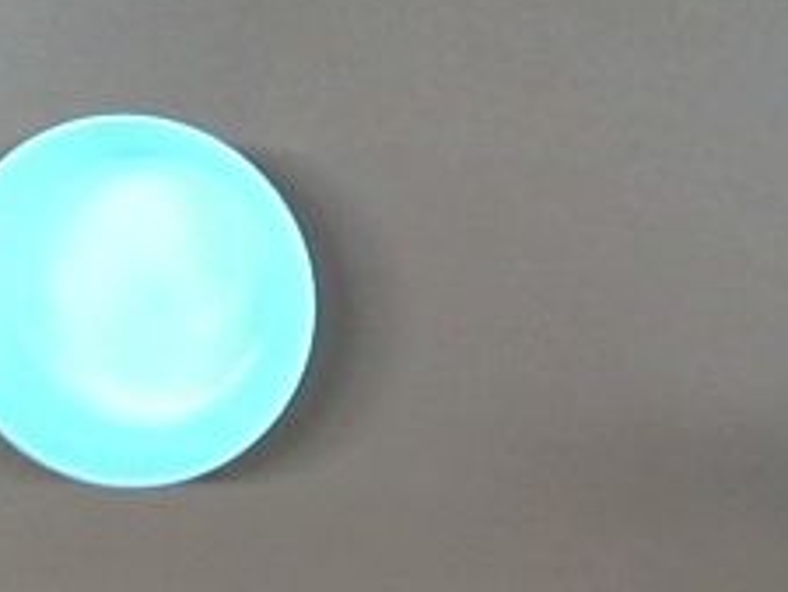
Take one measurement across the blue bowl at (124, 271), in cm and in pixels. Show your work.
Real size ≈ 12.1 cm
Opposite edges: (127, 117), (127, 485)
Apparent size = 485 − 117 = 368 px
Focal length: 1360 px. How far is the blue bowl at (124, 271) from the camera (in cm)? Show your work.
Depth = focal length × real size / apparent size = 1360 × 12.1 / 368 = 44.7 cm
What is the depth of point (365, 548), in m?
0.50
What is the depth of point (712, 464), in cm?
49.3
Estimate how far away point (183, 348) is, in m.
0.48
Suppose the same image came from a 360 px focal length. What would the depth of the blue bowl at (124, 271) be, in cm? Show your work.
Depth = focal length × real size / apparent size = 360 × 12.1 / 368 = 11.8 cm
